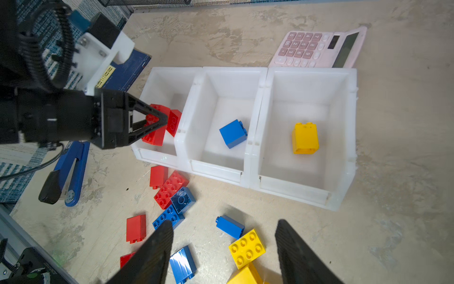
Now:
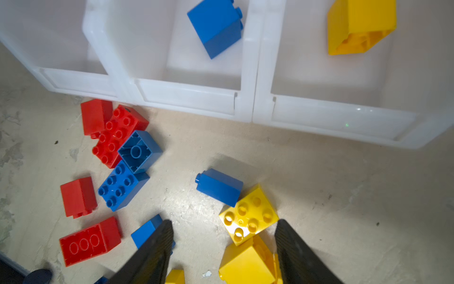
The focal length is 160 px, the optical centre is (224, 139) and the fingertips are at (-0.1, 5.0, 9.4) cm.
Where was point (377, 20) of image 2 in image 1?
[310, 144]
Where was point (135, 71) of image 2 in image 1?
[190, 155]
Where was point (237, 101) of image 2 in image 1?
[242, 177]
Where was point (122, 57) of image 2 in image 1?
[187, 150]
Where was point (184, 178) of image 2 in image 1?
[207, 221]
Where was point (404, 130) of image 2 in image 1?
[327, 200]
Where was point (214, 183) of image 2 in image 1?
[227, 223]
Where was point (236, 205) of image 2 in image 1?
[239, 240]
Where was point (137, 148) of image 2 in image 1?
[182, 197]
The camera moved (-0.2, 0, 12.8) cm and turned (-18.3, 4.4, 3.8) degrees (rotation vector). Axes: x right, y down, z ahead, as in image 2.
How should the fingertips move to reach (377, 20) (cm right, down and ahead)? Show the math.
Same point in image 1: (310, 144)
Lens distortion: small
Corrected for the turn = (310, 144) rotated by (18.3, -4.4, -3.8) degrees = (297, 87)
Shift in x = 297 − 377 = -80 px
Pixels from centre = 297 − 224 = 73 px
Depth = (focal length × move right − pixels from centre × move ahead) ÷ shift = (160 × (-0.2) − 73 × 12.8) ÷ (-80) = (-32 − 934.4) ÷ (-80) = -966.4 ÷ (-80) = 12.1 cm
Right of the camera ≈ 11.7 cm
Down from the camera ≈ -8.5 cm
From the fingertips = (right, down, depth) − fingertips = (11.7, -8.5, 12.1) − (-0.1, 5.0, 9.4) = (11.8, -13.5, 2.7) cm
Between the fingers? no
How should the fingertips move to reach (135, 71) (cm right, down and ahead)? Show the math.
Same point in image 1: (190, 155)
Lens distortion: small
Corrected for the turn = (190, 155) rotated by (18.3, -4.4, -3.8) degrees = (176, 106)
Shift in x = 176 − 135 = 41 px
Pixels from centre = 176 − 224 = -48 px
Depth = (focal length × move right − pixels from centre × move ahead) ÷ shift = (160 × (-0.2) − (-48) × 12.8) ÷ 41 = (-32 − (-614.4)) ÷ 41 = 582.4 ÷ 41 = 14.2 cm
Right of the camera ≈ -7.9 cm
Down from the camera ≈ -5.7 cm
From the fingertips = (right, down, depth) − fingertips = (-7.9, -5.7, 14.2) − (-0.1, 5.0, 9.4) = (-7.8, -10.7, 4.8) cm
Between the fingers? no
